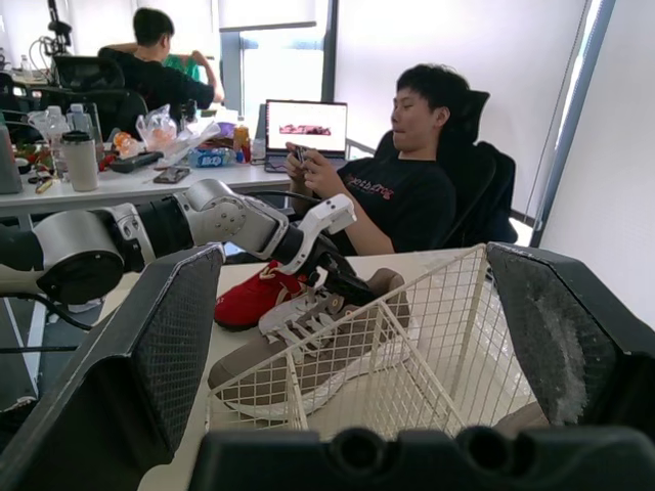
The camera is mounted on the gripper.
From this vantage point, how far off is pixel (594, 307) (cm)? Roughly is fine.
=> about 6 cm
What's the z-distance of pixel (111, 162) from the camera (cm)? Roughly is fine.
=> about 131 cm
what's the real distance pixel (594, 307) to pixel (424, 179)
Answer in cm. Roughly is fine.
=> about 99 cm
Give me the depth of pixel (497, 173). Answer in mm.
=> about 1007 mm
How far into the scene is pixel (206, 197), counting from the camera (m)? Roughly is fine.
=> about 0.40 m
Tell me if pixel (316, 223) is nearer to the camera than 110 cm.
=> yes
